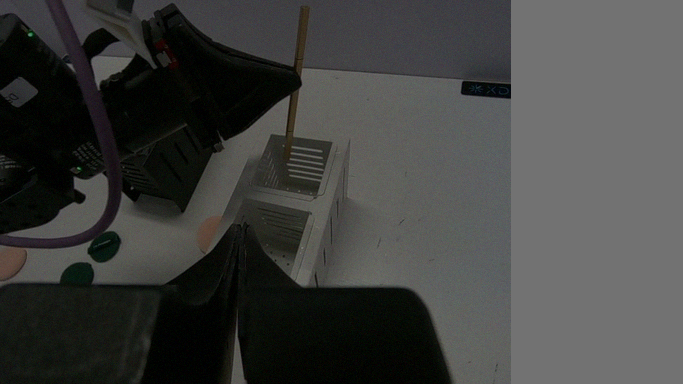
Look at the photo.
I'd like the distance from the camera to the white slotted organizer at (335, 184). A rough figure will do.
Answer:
Approx. 0.32 m.
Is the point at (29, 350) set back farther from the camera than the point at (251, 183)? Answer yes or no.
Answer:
No.
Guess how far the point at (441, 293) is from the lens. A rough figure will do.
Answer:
Approx. 0.36 m.
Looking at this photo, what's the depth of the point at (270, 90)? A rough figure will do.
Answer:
Approx. 0.27 m.
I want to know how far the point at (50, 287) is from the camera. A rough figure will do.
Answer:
Approx. 0.03 m.
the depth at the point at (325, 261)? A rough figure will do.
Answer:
Approx. 0.35 m.
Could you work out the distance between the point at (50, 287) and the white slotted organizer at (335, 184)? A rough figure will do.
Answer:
Approx. 0.31 m.
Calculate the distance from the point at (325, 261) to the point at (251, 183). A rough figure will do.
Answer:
Approx. 0.12 m.
